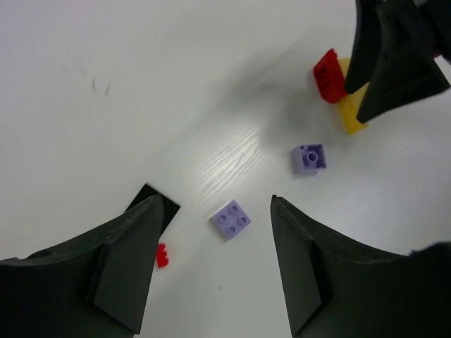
Going to the yellow lego near (349, 105) after the square purple lego near (230, 220), would the gripper head left or right?
Answer:
Right.
Looking from the bottom of the picture upward, is the square purple lego near (230, 220) seen later than the yellow lego near (349, 105)?
Answer:
No.
Viewing this image upside down (turned, not mirrored), which side of the yellow lego near (349, 105) is the square purple lego near (230, 220) on, left or right?
Answer:
Right.
